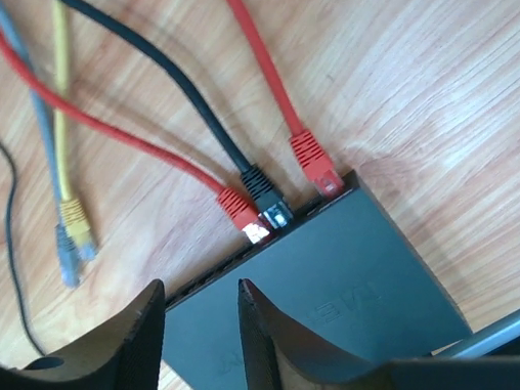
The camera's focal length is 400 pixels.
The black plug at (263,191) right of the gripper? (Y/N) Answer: Y.
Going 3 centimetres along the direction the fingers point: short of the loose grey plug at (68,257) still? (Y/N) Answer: Y.
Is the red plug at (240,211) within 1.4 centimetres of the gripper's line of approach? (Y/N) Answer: N.
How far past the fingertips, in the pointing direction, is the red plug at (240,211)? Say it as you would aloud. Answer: Six centimetres.
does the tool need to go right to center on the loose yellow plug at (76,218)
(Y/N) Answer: N.
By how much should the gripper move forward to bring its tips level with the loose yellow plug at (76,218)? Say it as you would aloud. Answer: Eight centimetres.
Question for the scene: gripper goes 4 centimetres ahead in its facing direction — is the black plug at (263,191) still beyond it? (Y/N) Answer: Y.
